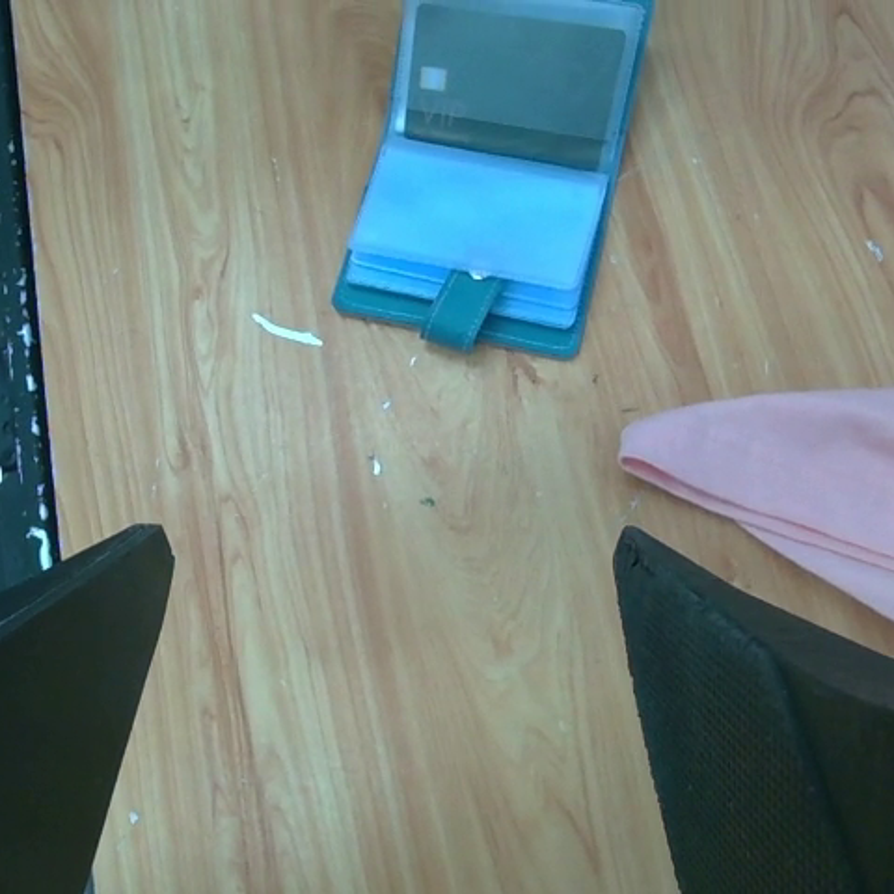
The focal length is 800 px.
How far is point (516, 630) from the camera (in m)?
0.304
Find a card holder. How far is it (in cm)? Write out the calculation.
Pixel: (472, 252)
Opposite edges: (383, 136), (614, 189)
Span in the image = √((614 − 383)² + (189 − 136)²) = 237 px
Physical span ≈ 10.1 cm
Depth = focal length × physical span / span in the image = 800 × 10.1 / 237 = 34.1 cm
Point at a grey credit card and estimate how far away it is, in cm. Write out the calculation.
Pixel: (511, 75)
Opposite edges: (407, 72), (615, 100)
Span in the image = √((615 − 407)² + (100 − 72)²) = 210 px
Physical span ≈ 8.7 cm
Depth = focal length × physical span / span in the image = 800 × 8.7 / 210 = 33.1 cm
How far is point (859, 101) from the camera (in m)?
0.334
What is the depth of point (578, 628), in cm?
30.2
